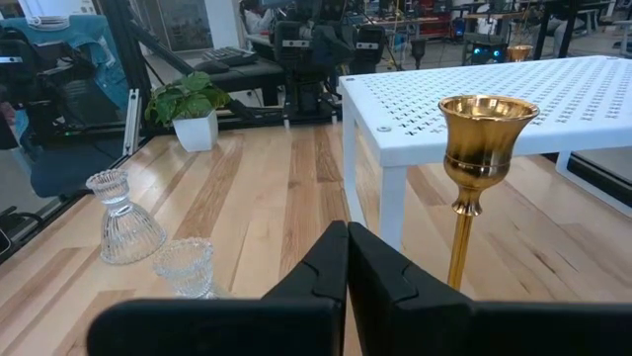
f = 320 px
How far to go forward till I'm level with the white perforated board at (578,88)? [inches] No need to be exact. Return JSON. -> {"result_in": 7}
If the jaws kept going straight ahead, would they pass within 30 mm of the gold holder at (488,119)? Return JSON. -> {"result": false}
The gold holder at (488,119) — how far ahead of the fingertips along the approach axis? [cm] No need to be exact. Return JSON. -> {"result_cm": 2}
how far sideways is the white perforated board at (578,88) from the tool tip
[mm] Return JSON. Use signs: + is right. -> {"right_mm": 209}
